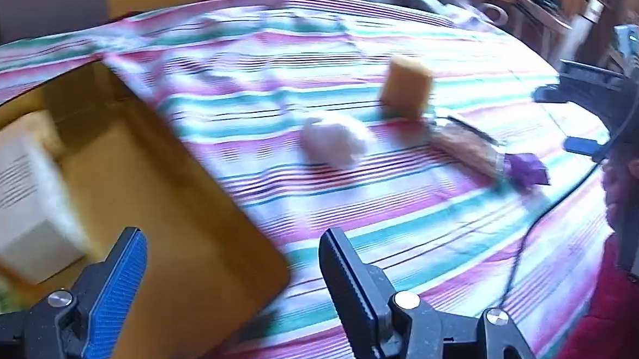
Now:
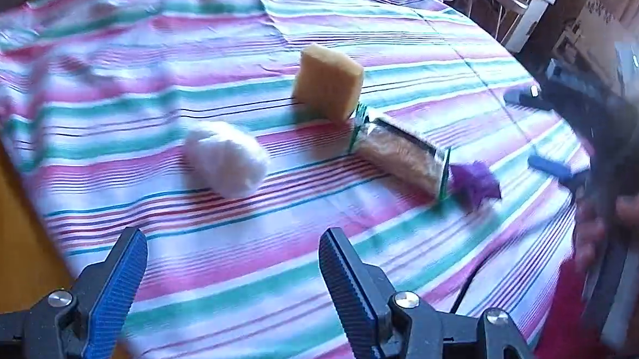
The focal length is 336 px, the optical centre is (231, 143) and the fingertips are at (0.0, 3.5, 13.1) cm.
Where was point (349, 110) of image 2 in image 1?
[423, 110]
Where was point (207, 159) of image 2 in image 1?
[320, 138]
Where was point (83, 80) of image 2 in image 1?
[202, 79]
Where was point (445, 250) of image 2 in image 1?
[507, 221]
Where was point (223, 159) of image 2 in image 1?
[334, 138]
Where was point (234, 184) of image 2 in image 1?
[344, 158]
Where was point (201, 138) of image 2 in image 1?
[314, 122]
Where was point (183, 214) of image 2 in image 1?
[305, 181]
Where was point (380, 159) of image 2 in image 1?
[451, 147]
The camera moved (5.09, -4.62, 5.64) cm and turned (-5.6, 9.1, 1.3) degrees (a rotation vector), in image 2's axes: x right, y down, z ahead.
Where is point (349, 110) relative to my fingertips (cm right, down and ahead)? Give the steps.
In image 1: (423, 110)
Lens distortion: too large to triangulate
Estimated depth ≈ 29.0 cm
Right of the camera ≈ 10.6 cm
Down from the camera ≈ -3.0 cm
From the fingertips = (right, down, depth) - fingertips = (10.6, -3.0, 29.0) - (0.0, 3.5, 13.1) = (10.6, -6.5, 15.9) cm
Would closing now pinch that exact spot? no
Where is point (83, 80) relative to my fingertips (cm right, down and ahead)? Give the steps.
In image 1: (202, 79)
Lens distortion: too large to triangulate
Estimated depth ≈ 29.6 cm
Right of the camera ≈ -14.2 cm
Down from the camera ≈ -6.0 cm
From the fingertips = (right, down, depth) - fingertips = (-14.2, -6.0, 29.6) - (0.0, 3.5, 13.1) = (-14.2, -9.5, 16.5) cm
Would closing now pinch that exact spot? no
